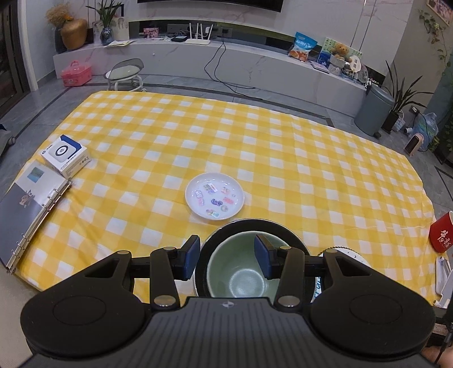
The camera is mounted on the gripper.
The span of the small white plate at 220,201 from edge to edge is 10 centimetres.
